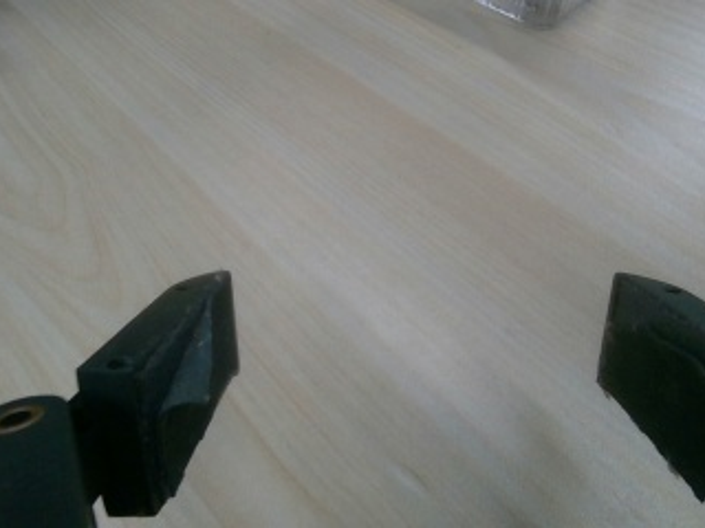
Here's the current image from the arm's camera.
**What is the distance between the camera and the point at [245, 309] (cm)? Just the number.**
15.2

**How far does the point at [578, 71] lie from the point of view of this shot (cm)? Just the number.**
19.3

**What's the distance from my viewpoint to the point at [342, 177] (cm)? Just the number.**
17.6

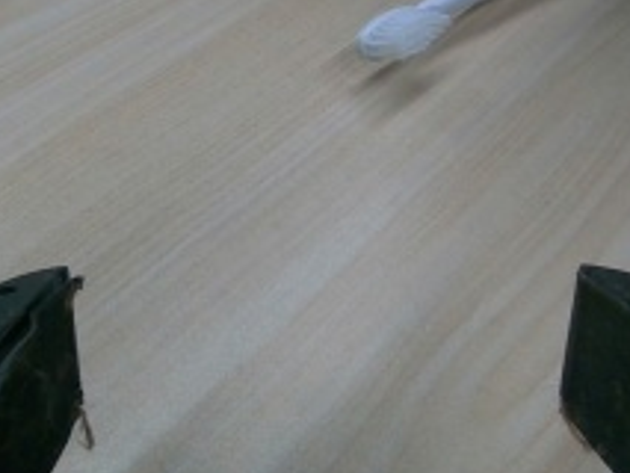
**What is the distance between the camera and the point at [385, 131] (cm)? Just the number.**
18.1

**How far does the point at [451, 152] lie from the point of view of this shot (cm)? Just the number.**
17.9

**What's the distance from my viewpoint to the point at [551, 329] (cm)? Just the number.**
15.1

